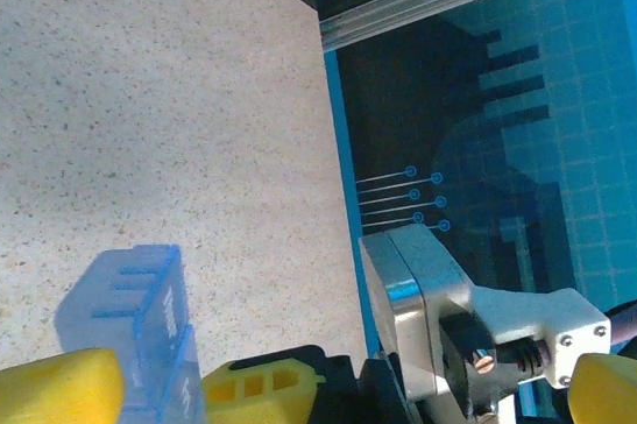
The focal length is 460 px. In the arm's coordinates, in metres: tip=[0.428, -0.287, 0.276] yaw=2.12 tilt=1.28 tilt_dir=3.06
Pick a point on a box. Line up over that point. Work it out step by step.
Box: pixel (141, 350)
Where the gripper would land: (167, 379)
Gap right in the picture ≈ -0.015 m
Gap up in the picture ≈ 0.006 m
Picture right, in the arm's axes = (cos(yaw), sin(yaw)) = (cos(2.12), sin(2.12)) = (-0.522, 0.853)
Picture up, in the arm's axes = (-sin(yaw), cos(yaw)) = (-0.853, -0.522)
Move = gap right × picture right + gap up × picture up = -0.015 × (-0.522, 0.853) + 0.006 × (-0.853, -0.522) = (0.003, -0.016) m
Goal = tip + move = (0.428, -0.287) + (0.003, -0.016) = (0.431, -0.303) m
Length of the move = √(0.003² + (-0.016)²) = 0.016 m
Lined up before moving (within 0.02 m)? 0.016 < 0.02, so yes
